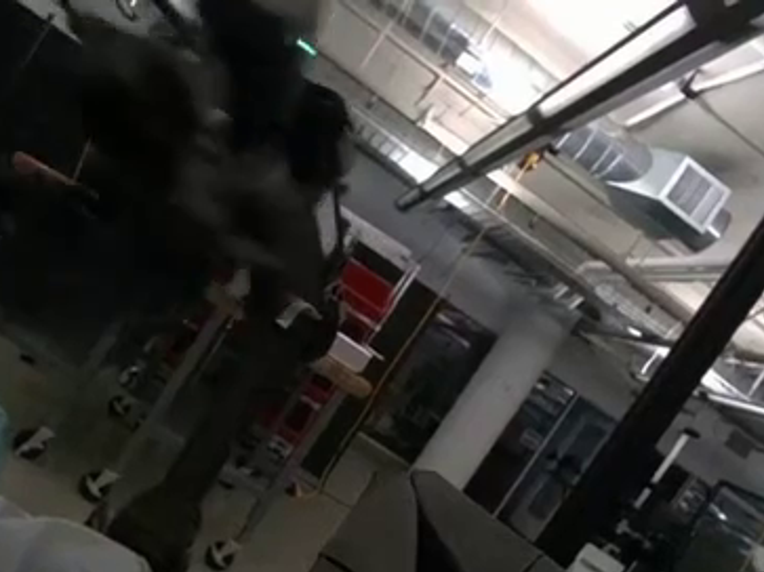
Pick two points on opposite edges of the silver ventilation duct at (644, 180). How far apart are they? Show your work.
Real size ≈ 45.8 cm
Opposite edges: (621, 213), (668, 150)
Size in the image = √((668 − 621)² + (213 − 150)²) = 79 px
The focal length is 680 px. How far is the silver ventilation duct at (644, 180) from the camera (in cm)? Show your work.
Depth = focal length × real size ÷ size in the image = 680 × 45.8 ÷ 79 = 394.2 cm
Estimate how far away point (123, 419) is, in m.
3.612
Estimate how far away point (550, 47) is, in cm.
371.1
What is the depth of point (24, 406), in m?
3.038
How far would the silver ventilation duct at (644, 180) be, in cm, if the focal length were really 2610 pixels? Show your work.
Depth = focal length × real size ÷ size in the image = 2610 × 45.8 ÷ 79 = 1513.1 cm
